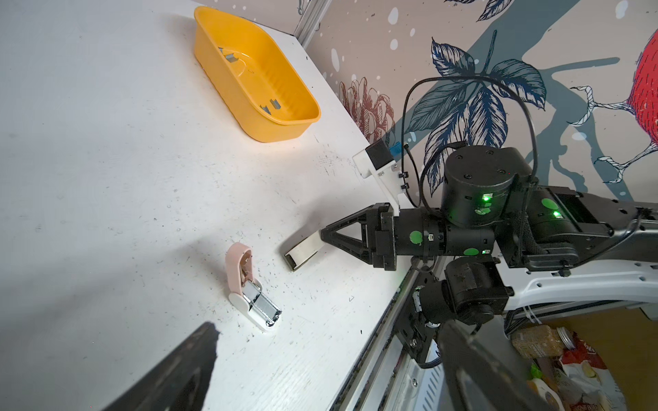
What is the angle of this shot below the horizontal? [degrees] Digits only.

40

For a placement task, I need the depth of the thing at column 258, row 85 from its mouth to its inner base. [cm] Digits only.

6.2

